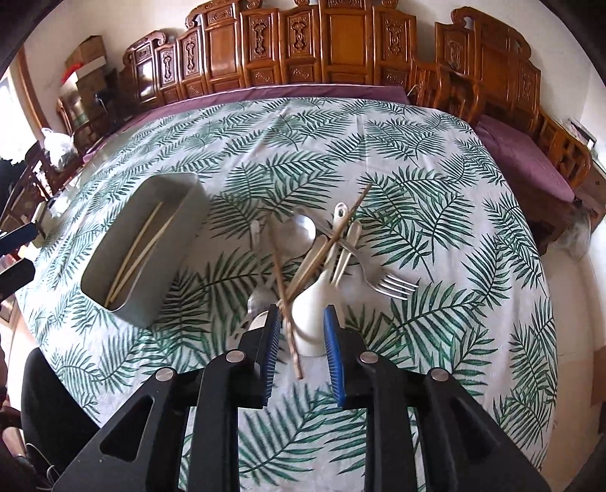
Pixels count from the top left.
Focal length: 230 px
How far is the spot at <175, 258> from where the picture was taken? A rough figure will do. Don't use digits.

twenty-five centimetres

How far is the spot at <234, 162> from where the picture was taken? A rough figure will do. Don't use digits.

thirty-eight centimetres

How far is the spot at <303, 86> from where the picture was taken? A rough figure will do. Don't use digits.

ninety-three centimetres

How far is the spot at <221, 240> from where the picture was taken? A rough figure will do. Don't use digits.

twenty-eight centimetres

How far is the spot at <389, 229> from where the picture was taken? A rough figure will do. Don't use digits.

twenty-seven centimetres

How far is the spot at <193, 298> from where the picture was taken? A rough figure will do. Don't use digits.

twenty-four centimetres

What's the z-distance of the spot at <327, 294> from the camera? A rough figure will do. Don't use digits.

twenty centimetres

